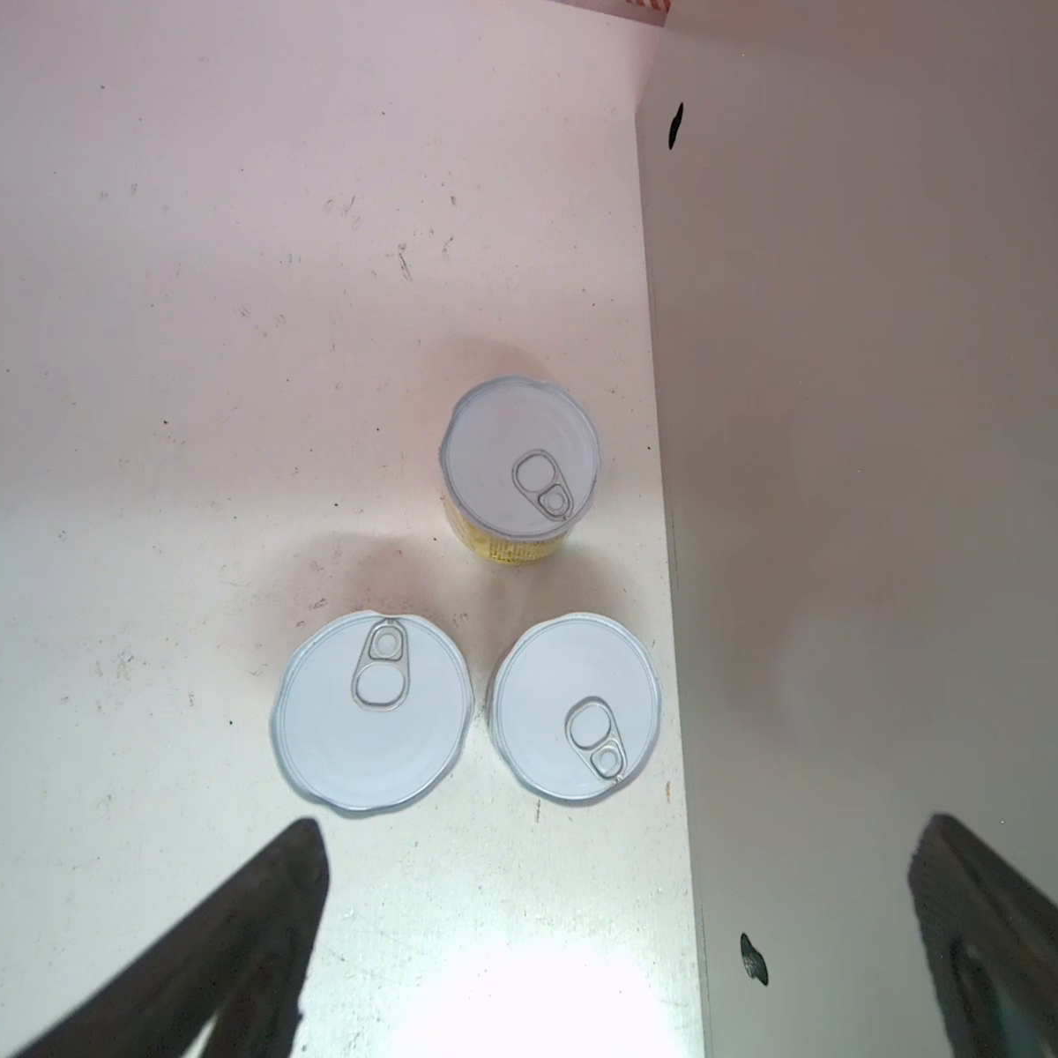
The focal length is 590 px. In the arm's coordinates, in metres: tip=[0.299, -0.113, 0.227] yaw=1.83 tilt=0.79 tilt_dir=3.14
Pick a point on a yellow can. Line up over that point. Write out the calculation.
Yellow can: pixel (519, 446)
Going straight down, the gripper lands at: (510, 767)
Error right in the image ≈ -0.002 m
Error up in the image ≈ 0.130 m
Image right, in the arm's axes = (cos(yaw), sin(yaw)) = (cos(1.83), sin(1.83)) = (-0.256, 0.967)
Image up, in the arm's axes = (-sin(yaw), cos(yaw)) = (-0.967, -0.256)
Move = error right × image right + error up × image up = -0.002 × (-0.256, 0.967) + 0.130 × (-0.967, -0.256) = (-0.125, -0.035) m
Target = tip + move = (0.299, -0.113) + (-0.125, -0.035) = (0.174, -0.148) m
Distance to move = √((-0.125)² + (-0.035)²) = 0.130 m
Lined up to begin with (within 0.02 m)? 0.130 ≥ 0.02, so no
